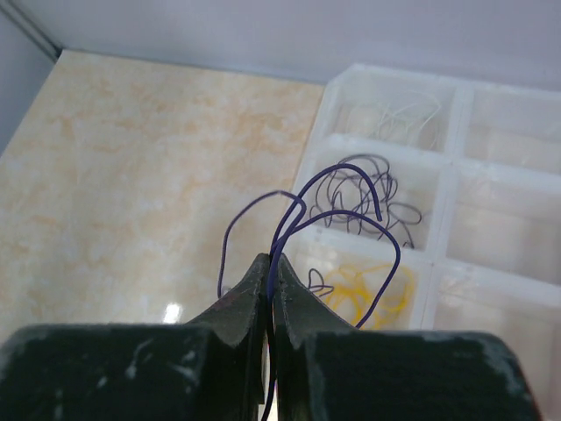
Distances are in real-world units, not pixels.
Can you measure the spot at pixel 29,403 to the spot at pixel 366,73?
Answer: 49.8 cm
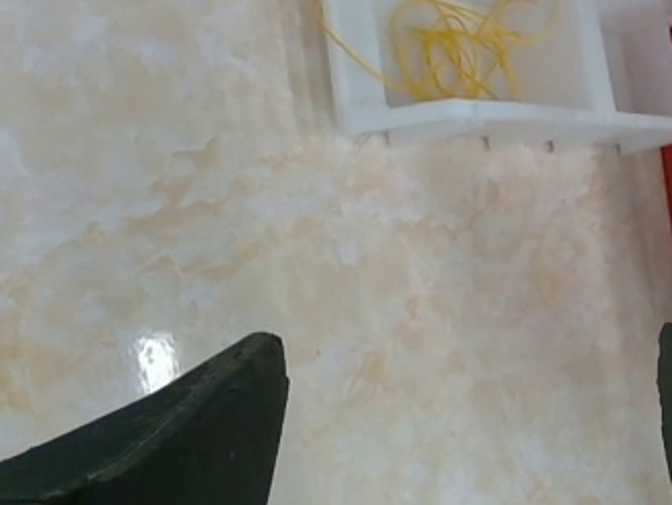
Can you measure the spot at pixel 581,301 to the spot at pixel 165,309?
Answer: 32.4 cm
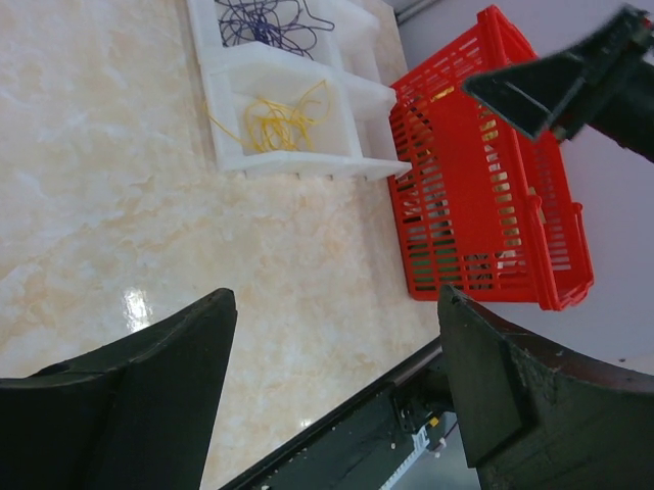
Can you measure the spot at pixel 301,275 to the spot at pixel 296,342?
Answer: 8.6 cm
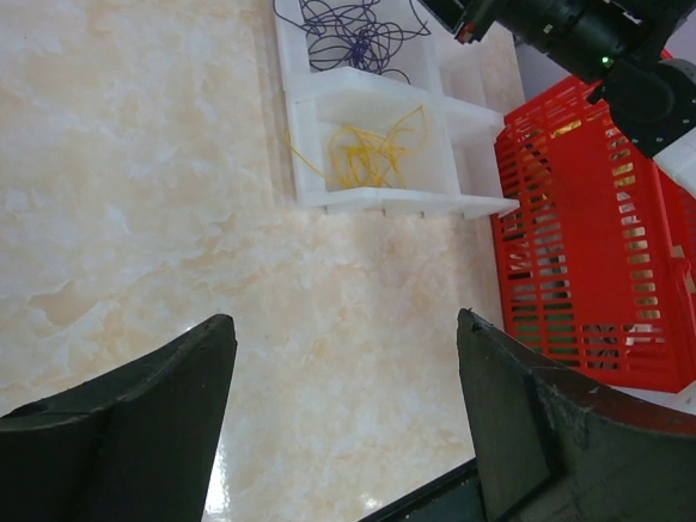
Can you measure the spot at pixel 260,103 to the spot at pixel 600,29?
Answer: 31.1 cm
